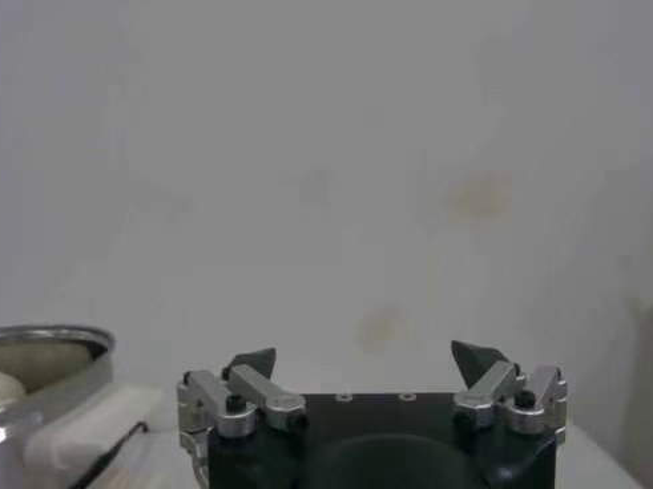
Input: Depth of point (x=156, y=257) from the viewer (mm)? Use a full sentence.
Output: Point (x=156, y=257) appears at a camera distance of 639 mm.
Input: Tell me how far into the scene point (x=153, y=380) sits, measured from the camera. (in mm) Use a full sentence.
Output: The estimated depth of point (x=153, y=380) from the camera is 652 mm.
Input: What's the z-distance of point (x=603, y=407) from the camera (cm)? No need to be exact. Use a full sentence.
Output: Along the camera's viewing axis, point (x=603, y=407) is 63 cm out.
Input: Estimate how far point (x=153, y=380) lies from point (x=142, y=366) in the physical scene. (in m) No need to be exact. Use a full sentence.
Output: Point (x=142, y=366) and point (x=153, y=380) sit about 0.03 m from each other.
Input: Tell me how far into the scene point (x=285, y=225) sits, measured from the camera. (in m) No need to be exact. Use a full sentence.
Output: Point (x=285, y=225) has a depth from the camera of 0.62 m.
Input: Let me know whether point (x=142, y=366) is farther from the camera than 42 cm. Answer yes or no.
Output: yes
